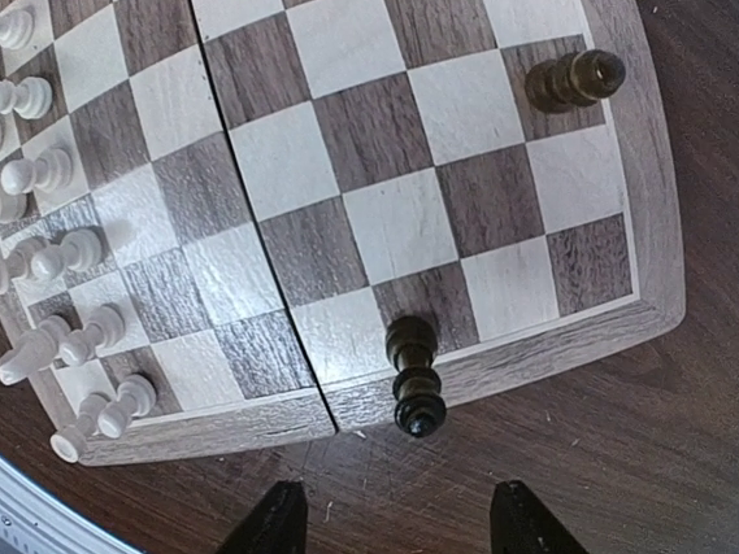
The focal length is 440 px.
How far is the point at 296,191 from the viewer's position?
0.134 metres

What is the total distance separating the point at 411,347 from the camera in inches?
5.15

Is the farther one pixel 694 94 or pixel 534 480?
pixel 534 480

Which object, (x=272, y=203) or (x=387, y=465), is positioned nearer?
(x=272, y=203)

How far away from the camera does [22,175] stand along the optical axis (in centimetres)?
11.1

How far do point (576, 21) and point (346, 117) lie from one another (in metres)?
0.081

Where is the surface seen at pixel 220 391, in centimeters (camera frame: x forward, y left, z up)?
(15.7, 5.7, -4.3)

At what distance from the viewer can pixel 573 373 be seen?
0.581ft

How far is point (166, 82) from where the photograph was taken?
0.407 ft

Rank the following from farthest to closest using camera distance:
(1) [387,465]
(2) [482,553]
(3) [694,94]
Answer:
(2) [482,553], (1) [387,465], (3) [694,94]

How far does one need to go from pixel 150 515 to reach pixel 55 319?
0.472 feet

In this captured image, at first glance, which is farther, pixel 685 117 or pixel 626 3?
pixel 685 117

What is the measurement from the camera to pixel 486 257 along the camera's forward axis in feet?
0.452

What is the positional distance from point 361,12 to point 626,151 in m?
0.096

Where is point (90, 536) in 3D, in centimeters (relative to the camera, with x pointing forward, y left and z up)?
(23.2, 20.0, -18.3)

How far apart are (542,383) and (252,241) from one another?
13.3cm

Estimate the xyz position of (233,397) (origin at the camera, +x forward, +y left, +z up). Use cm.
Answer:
(15.7, 5.2, -4.5)

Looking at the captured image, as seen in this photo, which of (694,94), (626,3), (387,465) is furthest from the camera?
(387,465)

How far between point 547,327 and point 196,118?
137 millimetres

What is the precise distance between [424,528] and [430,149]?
191 millimetres

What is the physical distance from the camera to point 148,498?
21.3cm

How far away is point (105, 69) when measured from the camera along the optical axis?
0.123 meters

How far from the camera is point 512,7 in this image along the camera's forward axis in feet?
0.373
